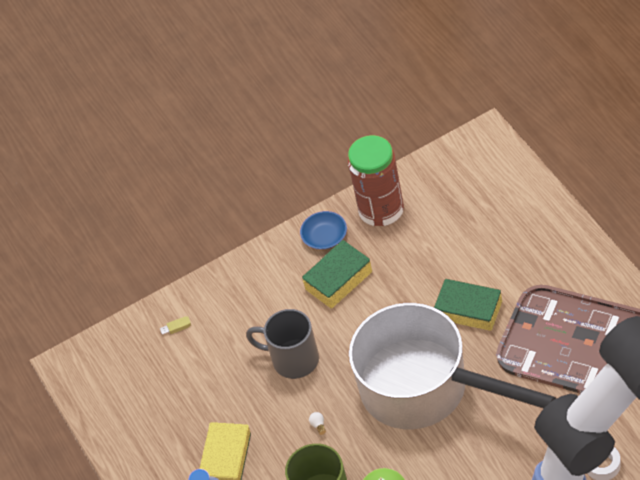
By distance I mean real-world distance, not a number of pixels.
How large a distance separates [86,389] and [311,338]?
0.38 metres

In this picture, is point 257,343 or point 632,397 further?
point 257,343

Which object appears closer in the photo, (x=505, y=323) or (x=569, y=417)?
(x=569, y=417)

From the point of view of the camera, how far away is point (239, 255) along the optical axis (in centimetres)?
332.5

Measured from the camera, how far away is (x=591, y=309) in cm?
315.6

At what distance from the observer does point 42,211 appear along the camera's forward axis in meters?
4.29

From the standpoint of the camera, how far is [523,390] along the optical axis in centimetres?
295.1

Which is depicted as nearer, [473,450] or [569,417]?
[569,417]

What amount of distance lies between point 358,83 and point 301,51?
0.17 m

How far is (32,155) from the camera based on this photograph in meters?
4.39

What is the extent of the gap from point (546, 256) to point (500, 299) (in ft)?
0.39

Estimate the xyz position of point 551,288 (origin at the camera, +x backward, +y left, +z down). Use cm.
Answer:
(-318.2, -36.3, 7.6)

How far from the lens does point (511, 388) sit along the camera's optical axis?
9.712ft

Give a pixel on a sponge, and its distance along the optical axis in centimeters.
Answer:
[337, 274], 322.9 centimeters

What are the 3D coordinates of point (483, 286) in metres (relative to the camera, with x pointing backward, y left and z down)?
(-3.178, -0.256, 0.073)

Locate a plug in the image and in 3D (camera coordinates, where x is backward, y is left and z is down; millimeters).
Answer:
[176,326], at (-3244, 230, 138)

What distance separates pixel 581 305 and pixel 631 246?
34.81 inches

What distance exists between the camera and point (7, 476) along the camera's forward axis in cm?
390.5

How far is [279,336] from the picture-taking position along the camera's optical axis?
318.1cm
